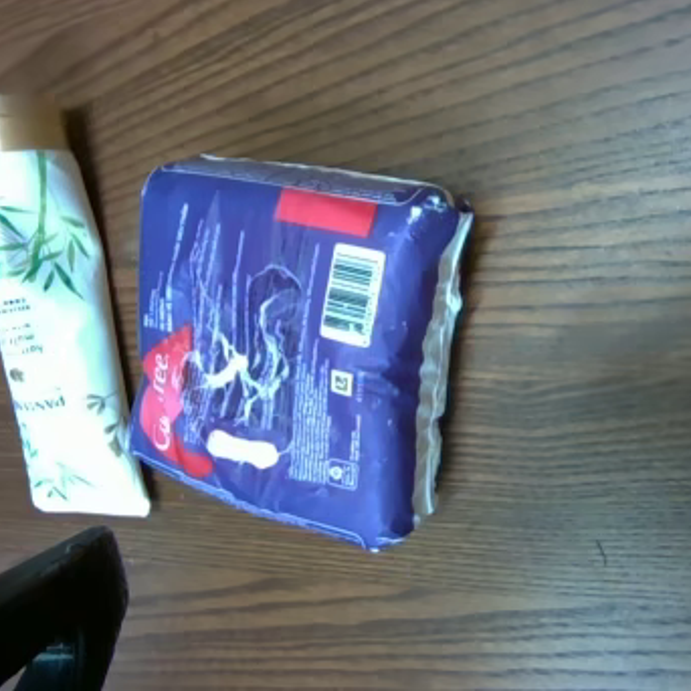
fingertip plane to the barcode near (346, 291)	137 millimetres
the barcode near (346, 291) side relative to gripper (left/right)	left
